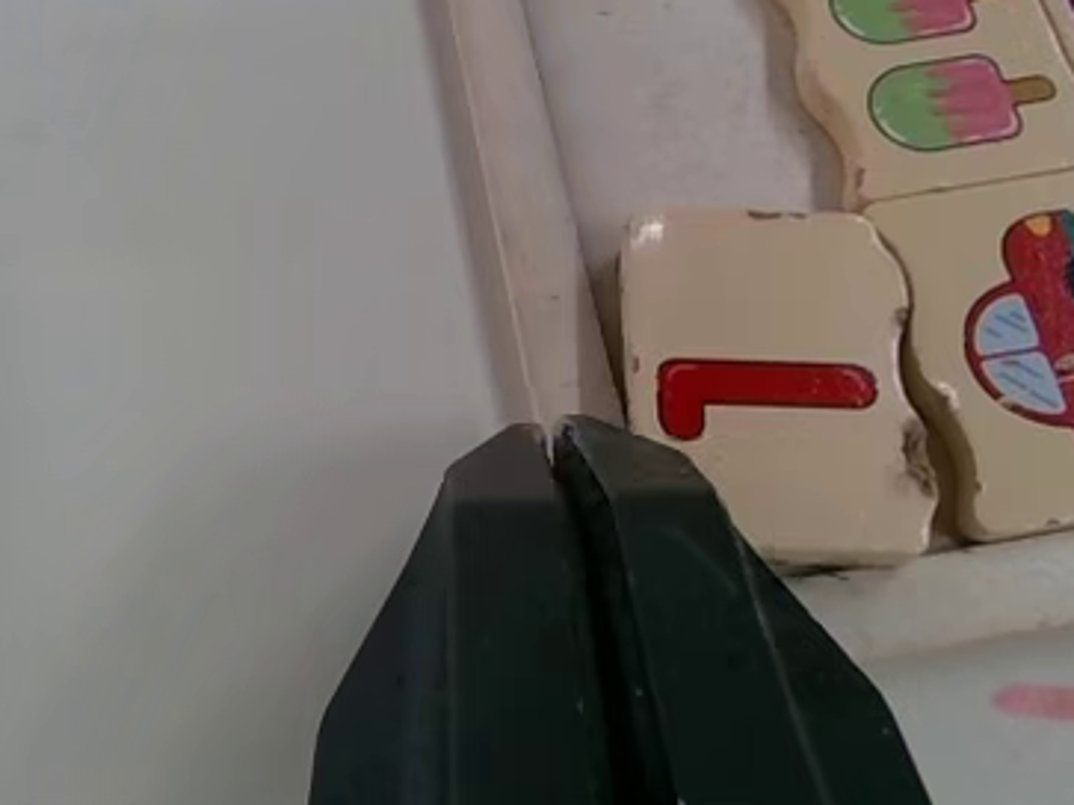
A gripper closing on the wooden tile at column 761, row 324 needs an opening of about 1.0 in.
